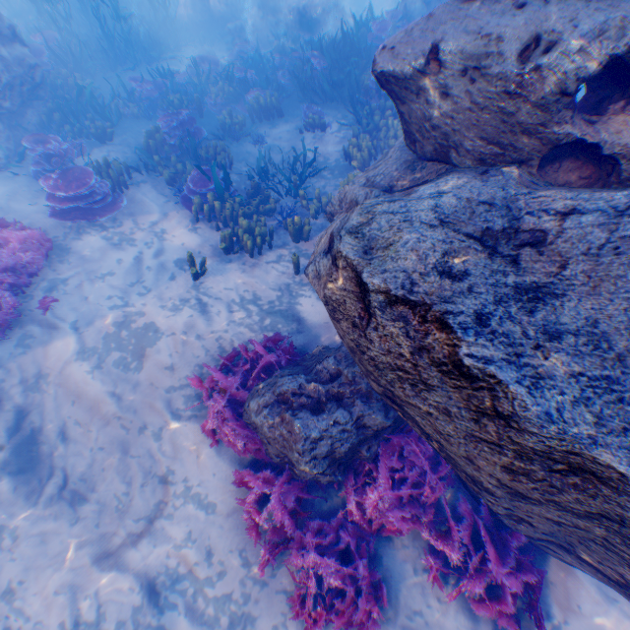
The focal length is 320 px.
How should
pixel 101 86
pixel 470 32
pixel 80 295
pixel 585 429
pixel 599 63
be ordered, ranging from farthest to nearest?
pixel 101 86 → pixel 80 295 → pixel 470 32 → pixel 599 63 → pixel 585 429

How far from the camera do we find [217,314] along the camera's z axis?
21.3 feet

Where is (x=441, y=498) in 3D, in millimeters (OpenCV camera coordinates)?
(1689, 2452, 4207)

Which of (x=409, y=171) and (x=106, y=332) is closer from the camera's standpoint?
(x=409, y=171)

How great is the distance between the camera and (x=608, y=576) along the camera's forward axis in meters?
3.15

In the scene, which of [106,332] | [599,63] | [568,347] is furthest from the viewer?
[106,332]

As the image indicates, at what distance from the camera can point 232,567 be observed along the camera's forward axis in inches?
176

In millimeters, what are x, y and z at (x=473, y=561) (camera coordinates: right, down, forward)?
(2025, 3140, 4012)

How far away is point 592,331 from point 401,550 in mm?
3841

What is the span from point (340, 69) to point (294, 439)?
11480 mm

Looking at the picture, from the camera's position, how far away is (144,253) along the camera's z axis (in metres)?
7.29

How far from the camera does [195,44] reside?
16547 millimetres

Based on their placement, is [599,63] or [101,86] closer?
[599,63]

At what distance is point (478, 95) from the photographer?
3.41 meters

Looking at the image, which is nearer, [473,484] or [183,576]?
[473,484]

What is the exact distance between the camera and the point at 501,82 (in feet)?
10.4

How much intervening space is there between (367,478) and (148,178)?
9.38m

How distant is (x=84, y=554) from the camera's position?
4.58 m

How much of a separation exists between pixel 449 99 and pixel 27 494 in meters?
8.18

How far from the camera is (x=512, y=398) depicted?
7.70 feet

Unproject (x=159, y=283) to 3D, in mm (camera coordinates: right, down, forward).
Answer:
(-3355, -671, 6816)

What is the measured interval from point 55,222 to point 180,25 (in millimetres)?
14959

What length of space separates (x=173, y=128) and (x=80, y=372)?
7387 millimetres
